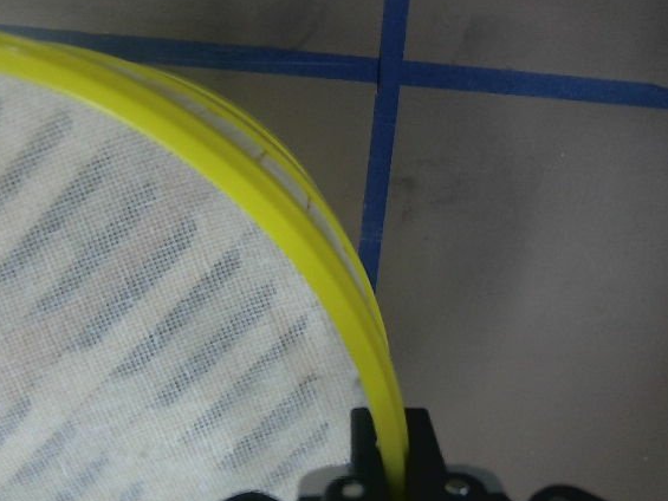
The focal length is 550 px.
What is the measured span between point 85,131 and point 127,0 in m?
0.104

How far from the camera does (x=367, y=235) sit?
0.249 meters

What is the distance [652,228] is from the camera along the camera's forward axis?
25.2 centimetres

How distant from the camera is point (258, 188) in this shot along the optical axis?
11.0 centimetres

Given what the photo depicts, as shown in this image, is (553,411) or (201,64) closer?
(201,64)

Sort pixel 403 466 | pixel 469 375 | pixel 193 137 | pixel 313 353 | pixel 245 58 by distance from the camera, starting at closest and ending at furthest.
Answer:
pixel 193 137, pixel 403 466, pixel 313 353, pixel 245 58, pixel 469 375

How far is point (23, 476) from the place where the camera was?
6.81 inches

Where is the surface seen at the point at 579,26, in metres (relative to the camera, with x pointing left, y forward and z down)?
(-0.102, 0.221, -0.093)

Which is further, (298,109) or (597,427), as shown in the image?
(597,427)

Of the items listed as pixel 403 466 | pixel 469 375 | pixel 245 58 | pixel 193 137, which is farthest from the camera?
pixel 469 375

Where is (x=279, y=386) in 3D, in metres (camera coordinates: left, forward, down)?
(0.016, 0.162, 0.040)

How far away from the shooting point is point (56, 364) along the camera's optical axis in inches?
6.36

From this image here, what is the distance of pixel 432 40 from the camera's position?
222 mm

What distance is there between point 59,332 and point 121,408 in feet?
0.095

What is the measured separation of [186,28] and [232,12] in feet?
0.064

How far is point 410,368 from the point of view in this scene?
27.3 centimetres

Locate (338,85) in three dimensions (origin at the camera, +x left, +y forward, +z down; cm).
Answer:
(-0.2, 22.7, -6.9)

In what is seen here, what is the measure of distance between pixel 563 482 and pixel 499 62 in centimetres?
22.9

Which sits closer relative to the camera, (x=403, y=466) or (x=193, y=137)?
(x=193, y=137)

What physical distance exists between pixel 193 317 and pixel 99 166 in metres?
0.048

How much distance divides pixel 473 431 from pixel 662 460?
0.111m

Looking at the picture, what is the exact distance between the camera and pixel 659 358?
27.6 centimetres

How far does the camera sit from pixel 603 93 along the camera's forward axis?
23.1cm
